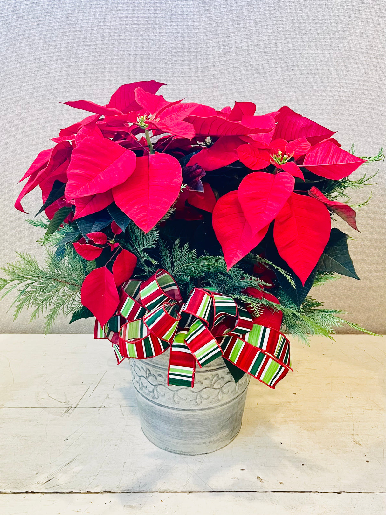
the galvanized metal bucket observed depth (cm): 71.6
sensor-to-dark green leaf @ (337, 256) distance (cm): 63.1
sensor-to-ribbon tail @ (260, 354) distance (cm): 64.5
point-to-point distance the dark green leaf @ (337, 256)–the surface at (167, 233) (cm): 24.3
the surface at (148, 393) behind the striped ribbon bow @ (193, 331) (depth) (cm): 12.1
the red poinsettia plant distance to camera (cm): 62.7
